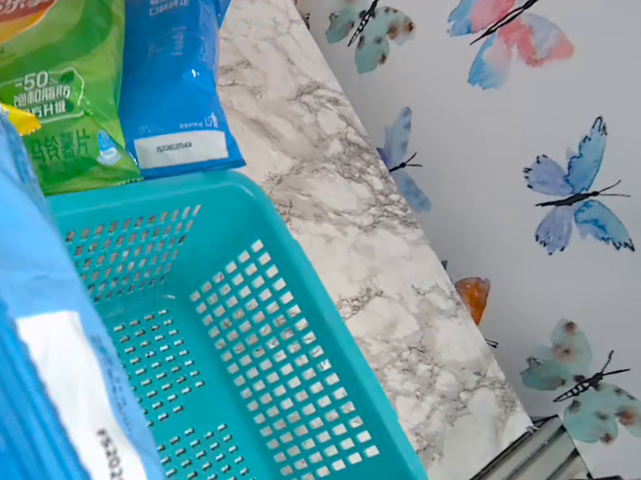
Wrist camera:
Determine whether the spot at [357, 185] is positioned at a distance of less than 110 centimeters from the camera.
Yes.
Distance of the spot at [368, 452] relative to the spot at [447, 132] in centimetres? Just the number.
55.4
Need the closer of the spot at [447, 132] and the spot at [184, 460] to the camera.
spot at [184, 460]
